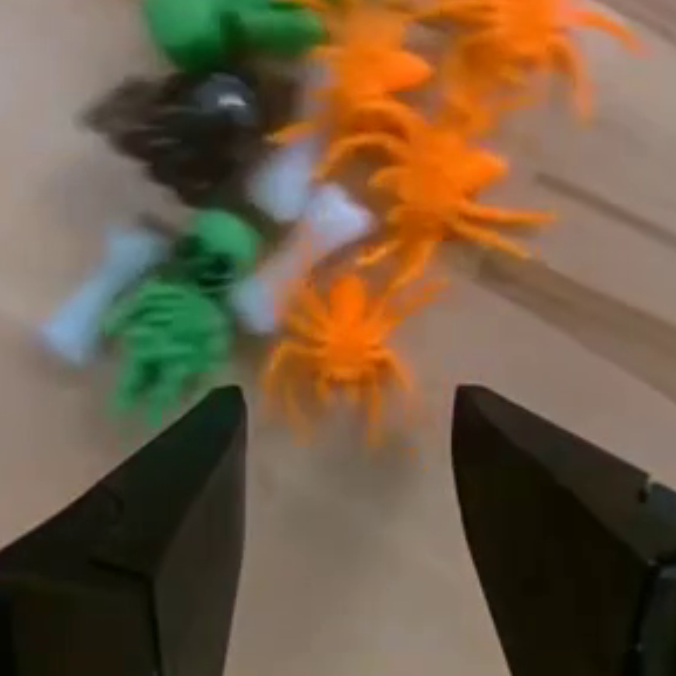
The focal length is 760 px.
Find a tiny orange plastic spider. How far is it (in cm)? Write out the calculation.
Position in the image: (338, 342)
Edges: (290, 334), (405, 367)
Size in the image = √((405 − 290)² + (367 − 334)²) = 120 px
Actual size ≈ 1.8 cm
Distance = focal length × actual size / size in the image = 760 × 1.8 / 120 = 11.4 cm
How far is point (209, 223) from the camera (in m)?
0.109
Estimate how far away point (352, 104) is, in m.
0.103
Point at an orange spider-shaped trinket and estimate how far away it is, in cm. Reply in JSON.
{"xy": [520, 8], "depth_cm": 10.4}
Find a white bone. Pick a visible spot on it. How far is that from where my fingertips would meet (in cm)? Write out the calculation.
Where the fingertips would meet: at (361, 416), depth ≈ 10.9 cm
White bone: at (136, 251), depth ≈ 11.4 cm
Ahead = object depth − fingertip depth = 11.4 − 10.9 = 0.5 cm
Right of the fingertips ≈ -3.3 cm
Down from the fingertips ≈ -2.4 cm
Straight-line distance = √(ahead² + right² + down²) = √(0.5² + (-3.3)² + (-2.4)²) = 4.1 cm
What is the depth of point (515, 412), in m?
0.094
